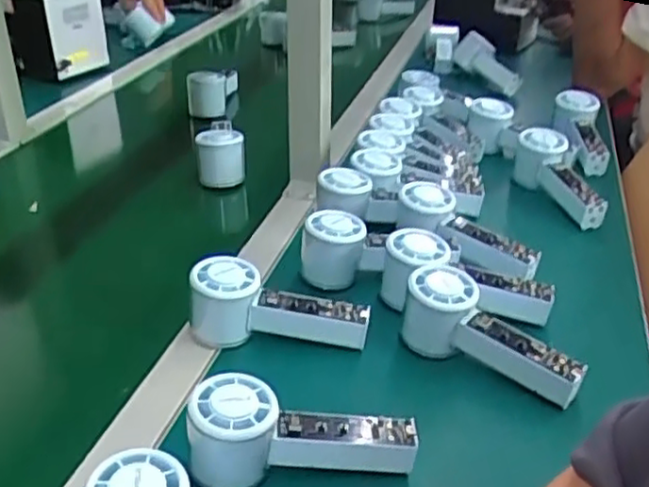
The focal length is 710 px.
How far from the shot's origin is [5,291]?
1.355m

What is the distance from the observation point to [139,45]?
166.0 cm

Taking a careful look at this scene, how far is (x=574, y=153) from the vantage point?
94.3 cm

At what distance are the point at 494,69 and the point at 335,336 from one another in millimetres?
883

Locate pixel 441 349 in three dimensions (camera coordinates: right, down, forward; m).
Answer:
(0.100, 0.090, 0.600)

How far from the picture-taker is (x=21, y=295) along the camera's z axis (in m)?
1.386

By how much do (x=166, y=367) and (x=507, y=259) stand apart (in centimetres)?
33.7

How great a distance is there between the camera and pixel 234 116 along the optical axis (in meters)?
1.406

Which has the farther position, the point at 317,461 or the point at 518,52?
the point at 518,52

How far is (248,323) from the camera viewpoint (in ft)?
1.982

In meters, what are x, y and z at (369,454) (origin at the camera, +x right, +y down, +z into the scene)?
(0.030, 0.143, 0.480)

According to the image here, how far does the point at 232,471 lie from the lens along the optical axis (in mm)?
464

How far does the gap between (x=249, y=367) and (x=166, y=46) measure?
1.432 meters

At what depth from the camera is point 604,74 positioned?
1.123m

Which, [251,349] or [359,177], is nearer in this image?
[251,349]

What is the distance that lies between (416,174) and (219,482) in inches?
19.69

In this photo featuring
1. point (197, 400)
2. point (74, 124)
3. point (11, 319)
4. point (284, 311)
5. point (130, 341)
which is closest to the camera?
point (197, 400)

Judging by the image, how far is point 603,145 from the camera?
0.945 m

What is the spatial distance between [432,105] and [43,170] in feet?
1.901

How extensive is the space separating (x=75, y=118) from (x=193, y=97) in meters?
0.193

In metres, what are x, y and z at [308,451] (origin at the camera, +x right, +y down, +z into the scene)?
(-0.010, 0.140, 0.474)

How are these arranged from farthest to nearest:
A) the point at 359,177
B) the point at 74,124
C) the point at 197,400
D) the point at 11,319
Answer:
the point at 11,319 → the point at 74,124 → the point at 359,177 → the point at 197,400
